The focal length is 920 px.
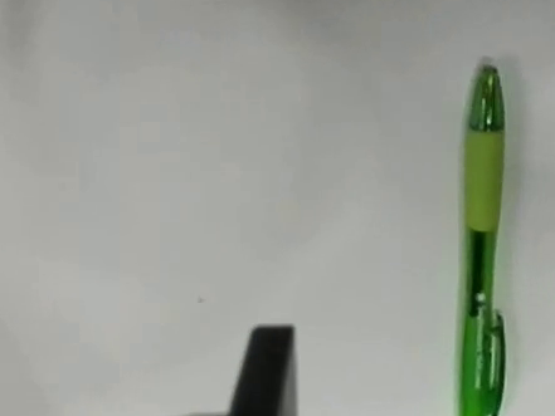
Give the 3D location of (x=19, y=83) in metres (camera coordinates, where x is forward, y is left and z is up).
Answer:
(0.277, 0.073, 0.035)

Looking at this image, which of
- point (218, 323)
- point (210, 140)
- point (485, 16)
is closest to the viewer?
point (485, 16)

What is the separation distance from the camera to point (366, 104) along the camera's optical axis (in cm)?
26.5

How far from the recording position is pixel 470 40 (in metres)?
0.252

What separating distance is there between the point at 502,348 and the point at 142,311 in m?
0.119

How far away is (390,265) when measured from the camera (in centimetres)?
28.8

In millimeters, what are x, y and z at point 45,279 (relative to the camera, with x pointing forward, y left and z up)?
(307, 74, -24)

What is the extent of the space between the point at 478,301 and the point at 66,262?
0.132 meters

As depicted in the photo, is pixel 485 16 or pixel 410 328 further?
pixel 410 328

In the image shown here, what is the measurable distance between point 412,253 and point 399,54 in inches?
2.51

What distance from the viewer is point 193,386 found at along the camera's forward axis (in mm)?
320

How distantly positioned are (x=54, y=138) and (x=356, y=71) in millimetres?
92

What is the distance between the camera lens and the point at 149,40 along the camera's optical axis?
0.265 metres

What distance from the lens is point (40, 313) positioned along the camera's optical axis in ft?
1.029

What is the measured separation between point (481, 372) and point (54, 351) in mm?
144

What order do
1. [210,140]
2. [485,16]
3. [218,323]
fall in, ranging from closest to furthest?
[485,16]
[210,140]
[218,323]

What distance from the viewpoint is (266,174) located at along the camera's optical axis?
0.279 metres

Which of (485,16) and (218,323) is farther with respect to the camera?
(218,323)

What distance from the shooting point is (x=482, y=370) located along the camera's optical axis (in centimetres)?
29.4

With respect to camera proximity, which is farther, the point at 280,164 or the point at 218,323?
the point at 218,323

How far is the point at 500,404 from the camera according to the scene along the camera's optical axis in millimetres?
305

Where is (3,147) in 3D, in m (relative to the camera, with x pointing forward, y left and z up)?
(0.287, 0.081, 0.018)

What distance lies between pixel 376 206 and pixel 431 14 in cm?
6.1
